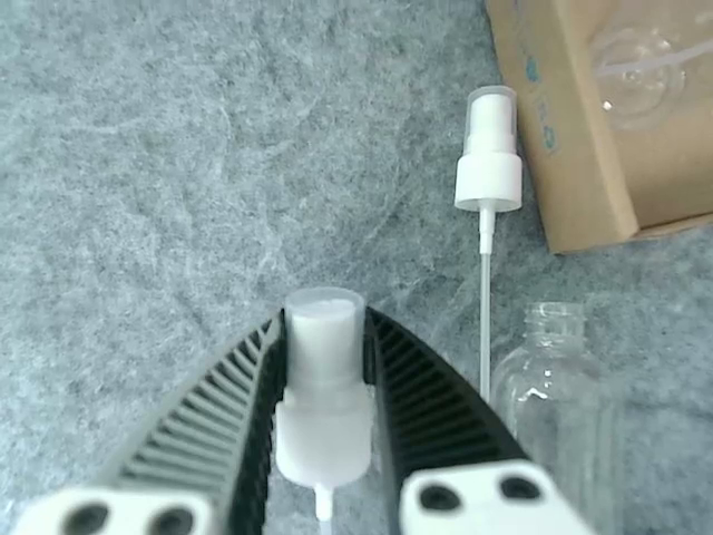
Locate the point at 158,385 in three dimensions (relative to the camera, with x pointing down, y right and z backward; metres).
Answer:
(0.041, -0.072, -0.184)

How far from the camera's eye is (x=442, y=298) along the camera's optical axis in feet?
0.594

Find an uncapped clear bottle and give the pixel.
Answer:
(558, 380)

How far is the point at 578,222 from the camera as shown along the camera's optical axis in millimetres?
155

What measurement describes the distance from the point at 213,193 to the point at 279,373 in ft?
0.296

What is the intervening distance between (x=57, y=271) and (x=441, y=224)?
0.143 metres

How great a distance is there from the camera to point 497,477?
3.06 inches

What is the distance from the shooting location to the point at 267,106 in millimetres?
186

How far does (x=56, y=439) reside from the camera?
18.5cm

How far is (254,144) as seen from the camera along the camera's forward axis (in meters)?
0.186

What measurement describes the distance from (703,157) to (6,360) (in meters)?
0.266

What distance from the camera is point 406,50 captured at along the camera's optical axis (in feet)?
0.611

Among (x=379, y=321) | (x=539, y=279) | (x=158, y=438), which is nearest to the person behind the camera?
(x=158, y=438)

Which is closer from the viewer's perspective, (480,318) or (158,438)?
(158,438)

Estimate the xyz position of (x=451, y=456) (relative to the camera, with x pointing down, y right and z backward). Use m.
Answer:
(0.031, 0.016, -0.085)

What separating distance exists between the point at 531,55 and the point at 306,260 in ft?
0.331

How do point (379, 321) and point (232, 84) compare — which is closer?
point (379, 321)

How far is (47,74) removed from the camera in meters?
0.190
